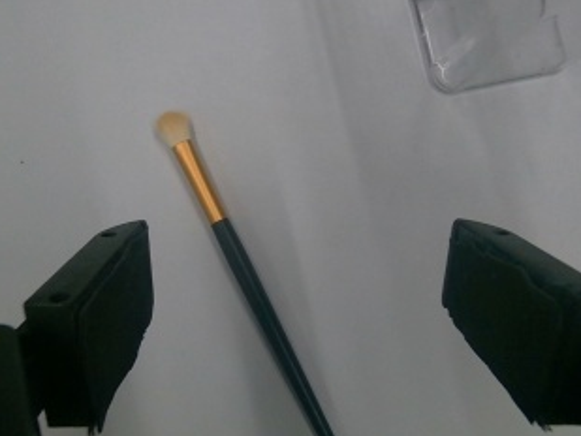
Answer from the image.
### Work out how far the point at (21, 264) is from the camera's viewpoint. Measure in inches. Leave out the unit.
6.1

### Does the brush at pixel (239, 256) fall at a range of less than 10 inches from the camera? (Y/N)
Y

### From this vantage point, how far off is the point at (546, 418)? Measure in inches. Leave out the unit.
2.9

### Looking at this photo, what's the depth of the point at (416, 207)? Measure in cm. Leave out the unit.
17.2

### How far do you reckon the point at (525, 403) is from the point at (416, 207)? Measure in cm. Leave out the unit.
10.4

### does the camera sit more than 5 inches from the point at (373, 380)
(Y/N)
Y

